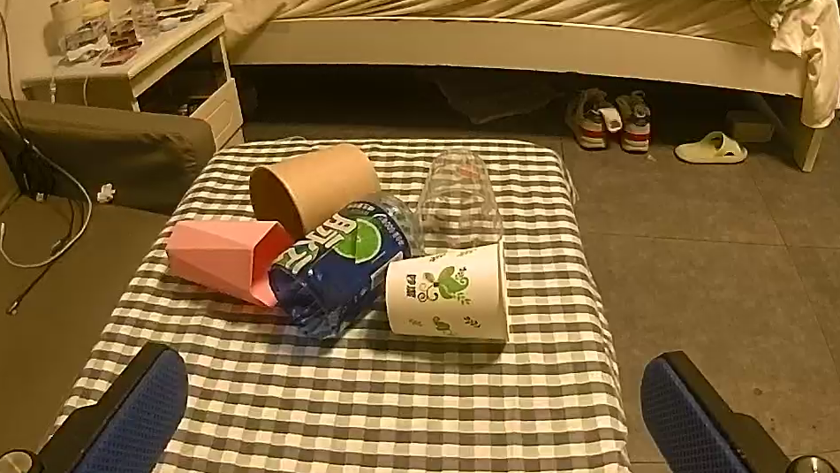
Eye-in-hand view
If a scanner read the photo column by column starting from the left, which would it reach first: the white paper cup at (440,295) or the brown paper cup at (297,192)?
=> the brown paper cup
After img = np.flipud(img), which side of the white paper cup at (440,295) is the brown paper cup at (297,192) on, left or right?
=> left
